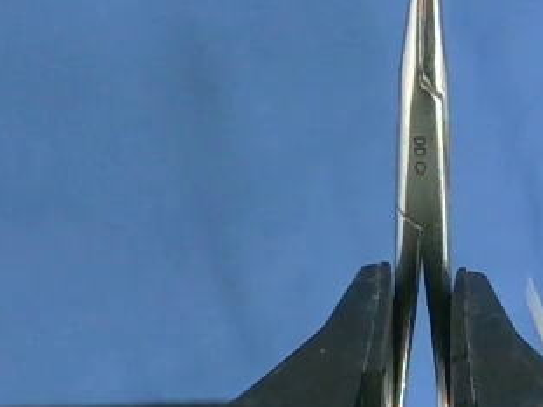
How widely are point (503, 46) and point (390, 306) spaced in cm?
14.2

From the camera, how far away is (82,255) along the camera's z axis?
0.27 m

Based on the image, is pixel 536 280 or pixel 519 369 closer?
pixel 519 369

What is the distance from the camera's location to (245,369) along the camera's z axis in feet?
0.88

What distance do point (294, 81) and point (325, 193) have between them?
0.04 metres

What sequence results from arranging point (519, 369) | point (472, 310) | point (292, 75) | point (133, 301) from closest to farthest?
point (519, 369), point (472, 310), point (292, 75), point (133, 301)

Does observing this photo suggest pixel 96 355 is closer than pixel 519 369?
No

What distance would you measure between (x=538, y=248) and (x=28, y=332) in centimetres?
17.4

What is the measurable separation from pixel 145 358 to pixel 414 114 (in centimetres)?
17.2

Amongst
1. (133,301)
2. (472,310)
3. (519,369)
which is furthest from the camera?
(133,301)

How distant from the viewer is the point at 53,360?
0.903 feet

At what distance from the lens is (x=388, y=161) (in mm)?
247

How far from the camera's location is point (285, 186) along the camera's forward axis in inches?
9.96

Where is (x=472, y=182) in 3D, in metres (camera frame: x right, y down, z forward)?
(0.067, -0.007, 0.245)

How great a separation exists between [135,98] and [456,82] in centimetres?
10.2

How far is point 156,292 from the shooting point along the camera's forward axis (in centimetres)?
26.6

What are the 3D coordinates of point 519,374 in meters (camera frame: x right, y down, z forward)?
(0.030, 0.021, 0.089)

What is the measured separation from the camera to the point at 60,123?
256 mm

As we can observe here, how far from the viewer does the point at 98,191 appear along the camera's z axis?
10.24 inches

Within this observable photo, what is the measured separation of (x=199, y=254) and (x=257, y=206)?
0.03 m

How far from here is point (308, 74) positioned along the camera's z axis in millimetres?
244

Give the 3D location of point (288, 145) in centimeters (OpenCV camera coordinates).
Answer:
(0.7, -1.9, 25.0)

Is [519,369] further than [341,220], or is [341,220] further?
[341,220]
